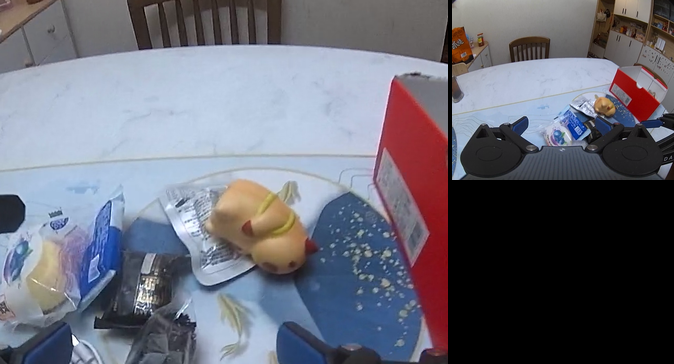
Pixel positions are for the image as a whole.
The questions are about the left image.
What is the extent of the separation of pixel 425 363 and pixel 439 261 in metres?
0.176

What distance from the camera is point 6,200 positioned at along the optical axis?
161 millimetres

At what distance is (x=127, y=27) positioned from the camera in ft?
3.891

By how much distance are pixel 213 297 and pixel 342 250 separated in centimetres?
10.9

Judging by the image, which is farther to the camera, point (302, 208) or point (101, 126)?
point (101, 126)

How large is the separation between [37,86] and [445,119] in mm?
565

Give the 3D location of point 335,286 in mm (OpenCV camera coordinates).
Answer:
(82, 73, 266)

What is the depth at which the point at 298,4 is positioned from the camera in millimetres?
1127

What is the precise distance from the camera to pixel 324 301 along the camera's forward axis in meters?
0.258

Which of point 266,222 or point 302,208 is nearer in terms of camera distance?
point 266,222

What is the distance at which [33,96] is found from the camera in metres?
0.537

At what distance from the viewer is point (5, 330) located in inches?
9.50

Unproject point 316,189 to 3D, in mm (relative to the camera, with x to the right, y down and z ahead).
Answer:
(83, 5, 346)

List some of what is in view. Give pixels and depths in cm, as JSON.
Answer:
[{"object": "red box", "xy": [447, 235], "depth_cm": 21.7}, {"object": "yellow toy", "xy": [257, 232], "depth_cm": 25.1}, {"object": "silver packet", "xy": [202, 235], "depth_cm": 29.1}]

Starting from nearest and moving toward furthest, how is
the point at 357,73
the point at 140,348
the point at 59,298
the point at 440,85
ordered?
the point at 140,348
the point at 59,298
the point at 440,85
the point at 357,73

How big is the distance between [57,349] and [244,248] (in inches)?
7.02

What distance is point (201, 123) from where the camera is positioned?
43.5 cm

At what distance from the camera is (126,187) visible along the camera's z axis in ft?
1.173
